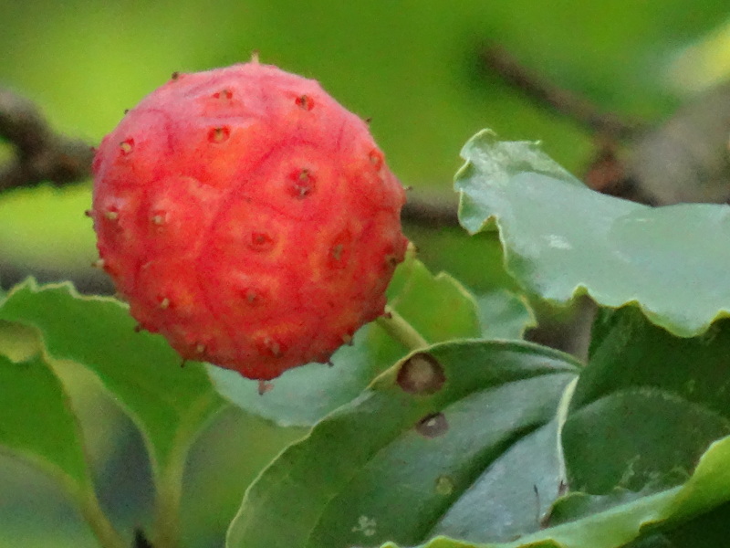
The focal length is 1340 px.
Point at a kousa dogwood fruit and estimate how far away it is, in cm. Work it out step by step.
Pixel: (247, 217)
Opposite edges: (127, 113), (368, 321)
Apparent size = √((368 − 127)² + (321 − 113)²) = 318 px
Real size ≈ 2.0 cm
Depth = focal length × real size ÷ apparent size = 1340 × 2.0 ÷ 318 = 8.4 cm
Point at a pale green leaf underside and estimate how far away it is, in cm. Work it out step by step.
Pixel: (370, 349)
Opposite edges: (246, 409), (506, 294)
Apparent size = √((506 − 246)² + (409 − 294)²) = 284 px
Real size ≈ 2.4 cm
Depth = focal length × real size ÷ apparent size = 1340 × 2.4 ÷ 284 = 11.3 cm
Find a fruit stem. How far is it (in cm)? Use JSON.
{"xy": [401, 330], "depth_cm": 9.8}
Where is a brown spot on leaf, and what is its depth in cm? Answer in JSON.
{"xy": [421, 374], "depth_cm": 9.4}
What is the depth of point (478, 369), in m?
0.096
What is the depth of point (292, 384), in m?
0.111
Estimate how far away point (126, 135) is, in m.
0.088
